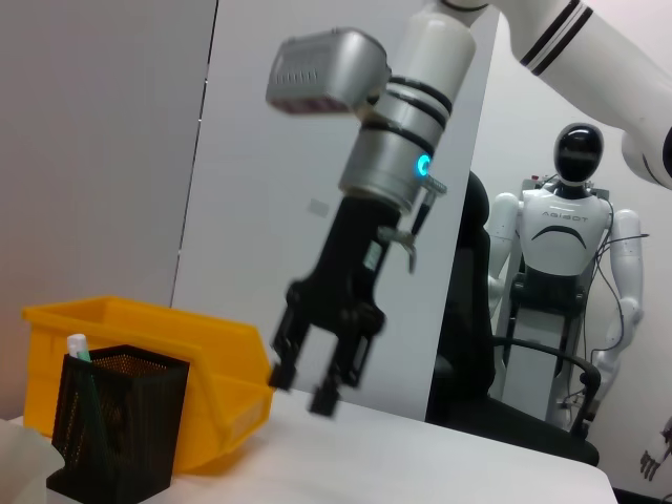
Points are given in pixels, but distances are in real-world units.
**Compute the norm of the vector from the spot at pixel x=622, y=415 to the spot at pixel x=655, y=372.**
~22 centimeters.

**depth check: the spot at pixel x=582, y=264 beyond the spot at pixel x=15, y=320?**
Yes.

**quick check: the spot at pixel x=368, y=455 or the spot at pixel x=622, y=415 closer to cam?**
The spot at pixel x=368, y=455.

